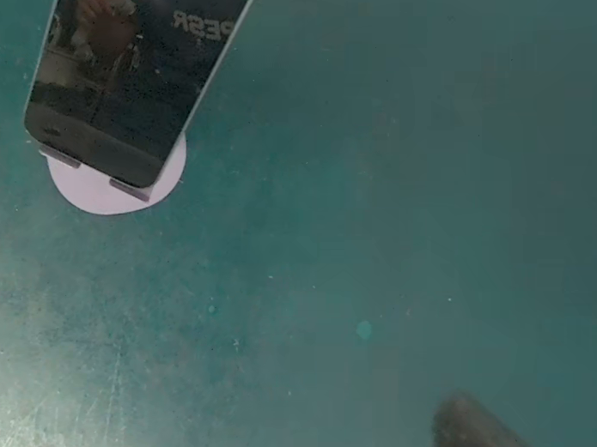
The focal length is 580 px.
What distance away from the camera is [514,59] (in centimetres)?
42.1

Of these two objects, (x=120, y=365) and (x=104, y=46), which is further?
(x=120, y=365)

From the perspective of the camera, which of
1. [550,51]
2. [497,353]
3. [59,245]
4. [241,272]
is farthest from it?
[550,51]

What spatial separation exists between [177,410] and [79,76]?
18.5cm

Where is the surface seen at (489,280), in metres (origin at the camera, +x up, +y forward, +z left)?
(-0.027, 0.404, -0.108)

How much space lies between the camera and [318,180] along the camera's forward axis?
36.9cm

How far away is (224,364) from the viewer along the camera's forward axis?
1.131 feet

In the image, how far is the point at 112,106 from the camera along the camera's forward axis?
0.241 metres

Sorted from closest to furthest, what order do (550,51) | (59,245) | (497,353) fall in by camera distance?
(59,245)
(497,353)
(550,51)

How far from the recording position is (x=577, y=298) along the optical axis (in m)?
0.424

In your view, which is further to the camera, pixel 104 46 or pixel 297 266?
pixel 297 266

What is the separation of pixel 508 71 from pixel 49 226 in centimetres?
31.0

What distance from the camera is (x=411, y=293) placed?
386 millimetres

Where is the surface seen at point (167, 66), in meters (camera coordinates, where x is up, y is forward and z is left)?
(0.060, 0.227, 0.053)

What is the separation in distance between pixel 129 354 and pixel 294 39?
204 millimetres

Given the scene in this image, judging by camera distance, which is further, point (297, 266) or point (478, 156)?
point (478, 156)

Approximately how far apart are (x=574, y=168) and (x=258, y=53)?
21.6 centimetres

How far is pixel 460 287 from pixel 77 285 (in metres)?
0.228

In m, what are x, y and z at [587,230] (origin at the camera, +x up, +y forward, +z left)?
(0.002, 0.430, -0.173)

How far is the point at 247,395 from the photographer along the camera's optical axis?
13.73 inches

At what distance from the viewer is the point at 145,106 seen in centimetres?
24.1

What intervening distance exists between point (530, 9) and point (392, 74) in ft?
0.373

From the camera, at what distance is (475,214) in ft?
1.325
